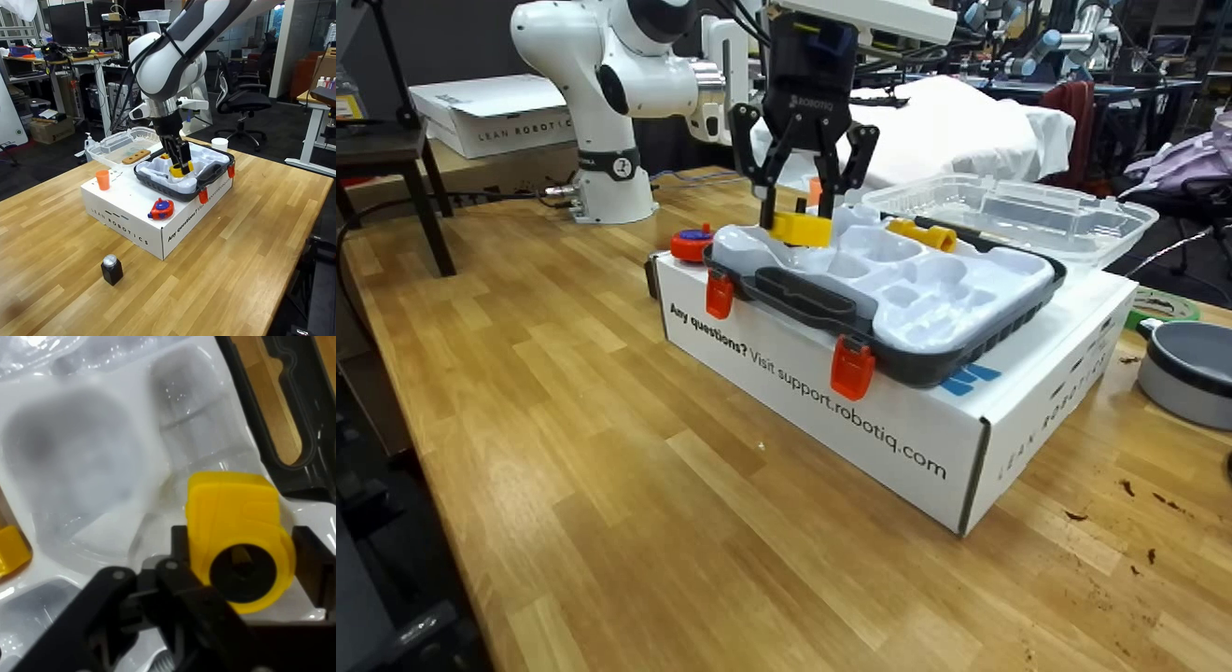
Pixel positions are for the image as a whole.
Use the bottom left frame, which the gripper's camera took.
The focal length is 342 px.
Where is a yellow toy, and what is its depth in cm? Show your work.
Position in the image: (236, 526)
Opposite edges: (234, 472), (247, 613)
Size in pixels = √((247 - 234)² + (613 - 472)²) = 142 px
True size ≈ 6.7 cm
Distance from the camera = focal length · true size / size in pixels = 342 · 6.7 / 142 = 16.1 cm
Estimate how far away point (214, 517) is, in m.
0.157
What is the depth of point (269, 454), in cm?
18.5
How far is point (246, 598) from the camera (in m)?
0.158
